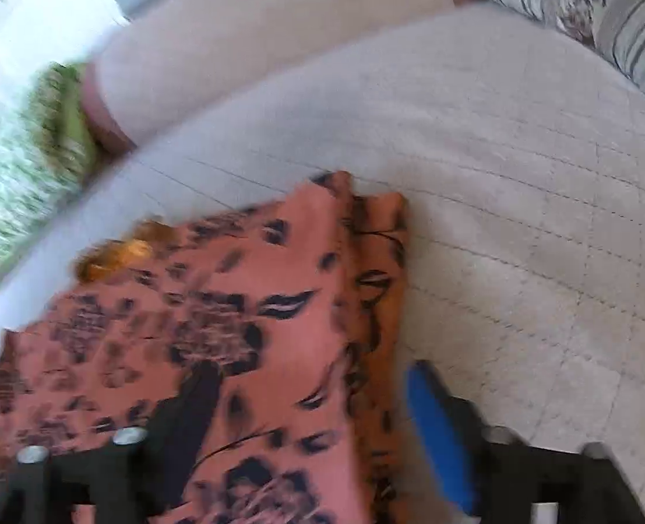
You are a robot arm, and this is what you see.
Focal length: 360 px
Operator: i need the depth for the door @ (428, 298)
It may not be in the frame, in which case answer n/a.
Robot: n/a
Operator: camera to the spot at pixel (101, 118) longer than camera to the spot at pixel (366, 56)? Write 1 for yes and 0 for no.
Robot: 1
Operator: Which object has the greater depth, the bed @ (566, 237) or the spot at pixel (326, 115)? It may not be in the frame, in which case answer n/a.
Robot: The spot at pixel (326, 115).
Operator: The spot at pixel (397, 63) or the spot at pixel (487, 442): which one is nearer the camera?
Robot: The spot at pixel (487, 442).
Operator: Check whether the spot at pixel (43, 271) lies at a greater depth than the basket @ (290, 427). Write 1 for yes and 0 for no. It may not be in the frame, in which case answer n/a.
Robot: n/a
